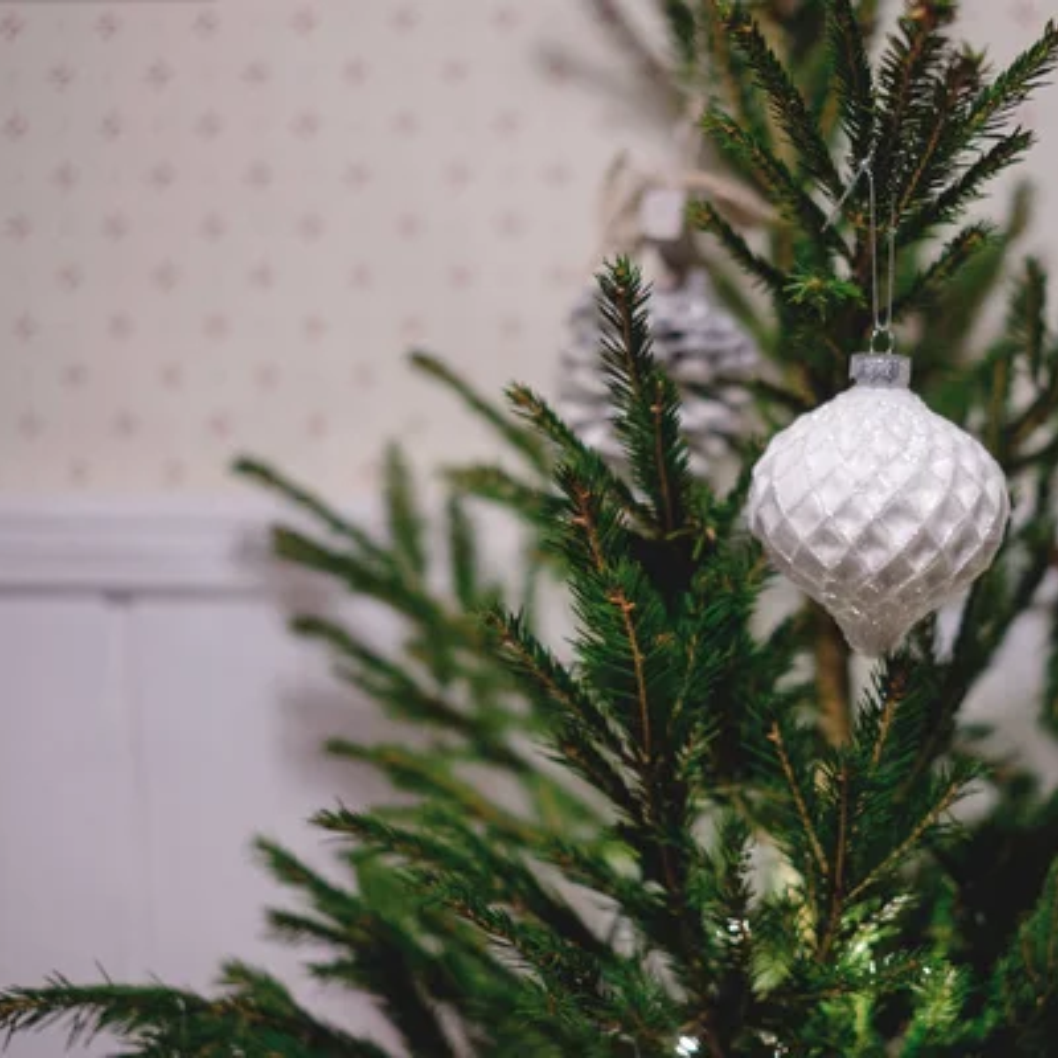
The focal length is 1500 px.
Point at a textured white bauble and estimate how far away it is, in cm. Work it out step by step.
Pixel: (879, 506)
Edge pixels: (853, 358), (900, 638)
Span in the image = sqrt((900 - 853)**2 + (638 - 358)**2) = 284 px
True span ~ 8.3 cm
Depth = focal length * true span / span in the image = 1500 * 8.3 / 284 = 43.8 cm
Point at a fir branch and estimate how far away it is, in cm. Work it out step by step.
Pixel: (644, 398)
Edge pixels: (612, 265), (675, 532)
Span in the image = sqrt((675 - 612)**2 + (532 - 265)**2) = 274 px
True span ~ 8.0 cm
Depth = focal length * true span / span in the image = 1500 * 8.0 / 274 = 43.8 cm
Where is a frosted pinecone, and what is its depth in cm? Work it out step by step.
Pixel: (686, 363)
Edge pixels: (562, 379), (757, 363)
Span in the image = sqrt((757 - 562)**2 + (379 - 363)**2) = 196 px
True span ~ 7.7 cm
Depth = focal length * true span / span in the image = 1500 * 7.7 / 196 = 58.9 cm
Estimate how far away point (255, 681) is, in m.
0.745
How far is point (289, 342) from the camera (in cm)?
74.4
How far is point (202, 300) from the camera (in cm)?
74.3
